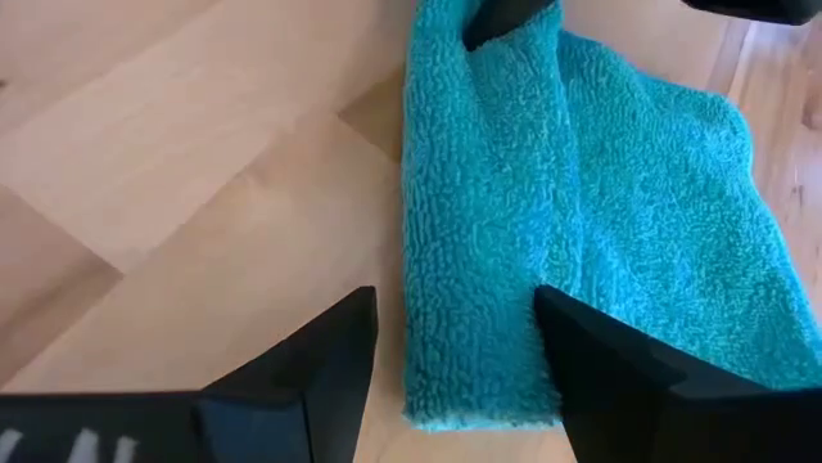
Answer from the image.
Prompt: Find: distance between gripper tips and the teal towel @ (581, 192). In millimeters, please.
Response: 63 millimetres

